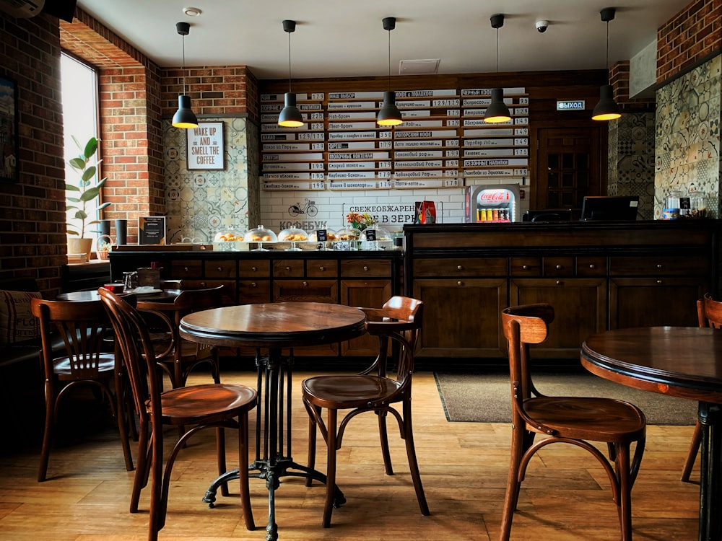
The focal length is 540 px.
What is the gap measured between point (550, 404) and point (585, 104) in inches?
230

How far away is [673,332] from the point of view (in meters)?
2.07

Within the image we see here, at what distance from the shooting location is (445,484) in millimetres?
2475

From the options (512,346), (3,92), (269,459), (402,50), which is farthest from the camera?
(402,50)

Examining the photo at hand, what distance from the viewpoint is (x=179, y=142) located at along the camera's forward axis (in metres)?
6.71

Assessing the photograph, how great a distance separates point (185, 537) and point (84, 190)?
4453mm

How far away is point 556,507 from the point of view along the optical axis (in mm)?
2254

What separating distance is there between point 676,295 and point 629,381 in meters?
3.25

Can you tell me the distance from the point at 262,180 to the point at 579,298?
4414 mm

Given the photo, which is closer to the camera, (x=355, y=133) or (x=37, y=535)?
(x=37, y=535)

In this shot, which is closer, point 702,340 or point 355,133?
point 702,340

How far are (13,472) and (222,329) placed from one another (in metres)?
1.54

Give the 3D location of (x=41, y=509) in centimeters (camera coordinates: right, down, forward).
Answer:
(-134, 100, 226)

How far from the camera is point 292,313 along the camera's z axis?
2422mm

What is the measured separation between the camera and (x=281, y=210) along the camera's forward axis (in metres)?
7.26

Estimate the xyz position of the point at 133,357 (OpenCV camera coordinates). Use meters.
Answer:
(-0.85, 0.32, 2.01)

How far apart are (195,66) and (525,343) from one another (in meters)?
6.03

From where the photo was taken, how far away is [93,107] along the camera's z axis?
6.13m

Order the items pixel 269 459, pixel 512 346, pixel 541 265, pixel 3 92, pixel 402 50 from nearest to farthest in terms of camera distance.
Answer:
pixel 512 346
pixel 269 459
pixel 3 92
pixel 541 265
pixel 402 50

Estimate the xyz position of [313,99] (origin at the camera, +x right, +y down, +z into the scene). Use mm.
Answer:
(-622, -2247, 7086)

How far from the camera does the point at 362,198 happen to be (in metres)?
7.17

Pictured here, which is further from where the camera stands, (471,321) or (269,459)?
(471,321)

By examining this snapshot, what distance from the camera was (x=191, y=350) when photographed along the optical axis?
3160mm
